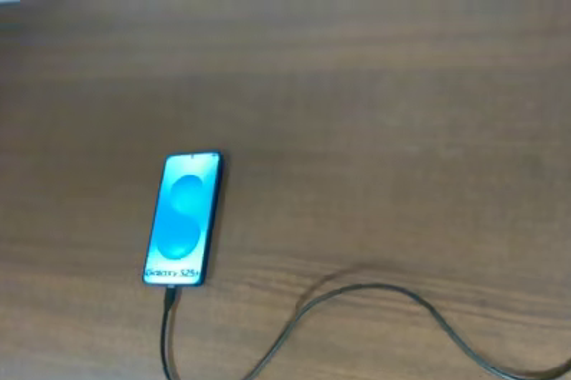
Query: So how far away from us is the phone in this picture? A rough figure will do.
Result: Close to 543 millimeters.
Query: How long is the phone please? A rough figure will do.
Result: I'd put the phone at 160 millimeters.
